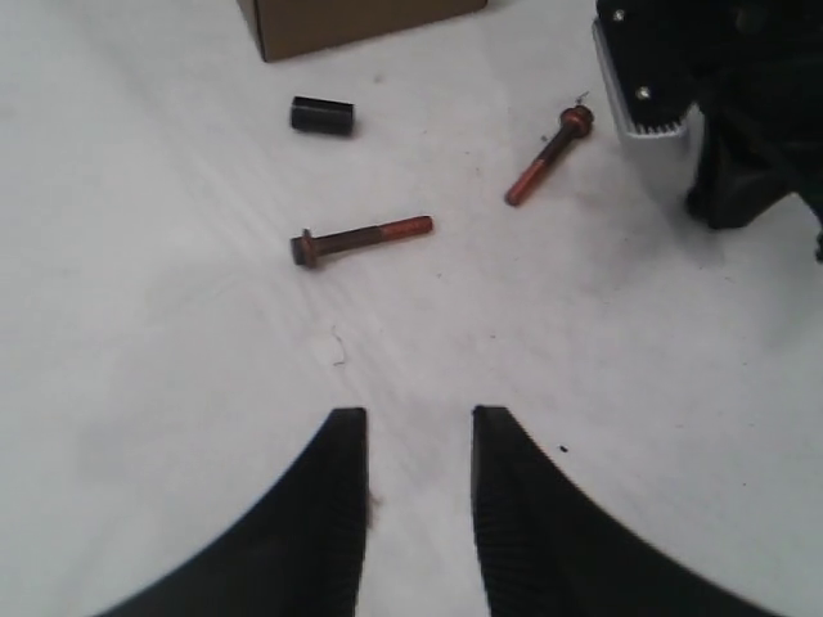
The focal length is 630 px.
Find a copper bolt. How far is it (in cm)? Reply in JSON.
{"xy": [549, 157], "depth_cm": 35.3}
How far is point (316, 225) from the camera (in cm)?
33.1
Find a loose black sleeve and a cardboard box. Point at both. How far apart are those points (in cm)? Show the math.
Loose black sleeve: pixel (323, 115), depth ~ 34.7 cm
Cardboard box: pixel (346, 25), depth ~ 37.8 cm
Offset in the image plane ~ 6.2 cm
Depth offset = 37.8 - 34.7 = 3.1 cm
Straight-line distance = sqrt(offset in the image plane**2 + depth offset**2) = sqrt(6.2**2 + 3.1**2) = 6.9 cm
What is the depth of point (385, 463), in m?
0.279
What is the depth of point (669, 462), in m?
0.291
